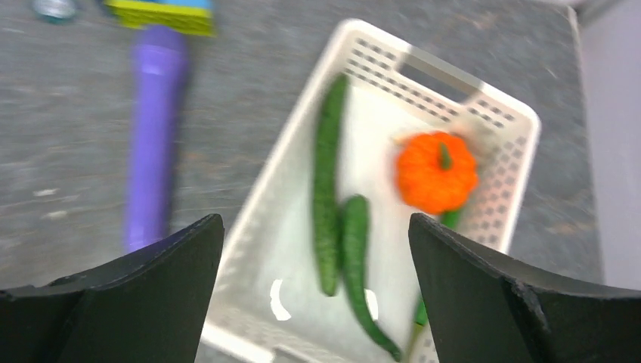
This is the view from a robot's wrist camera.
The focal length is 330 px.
To get the pumpkin over to the cucumber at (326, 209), would it have to go right or left in the image?
left

Moving the white basket at (274, 321) horizontally to reach the pumpkin: right or left?
right

Considering only the vertical axis of the image, is the cucumber down or up from the white basket at (274, 321)?
up

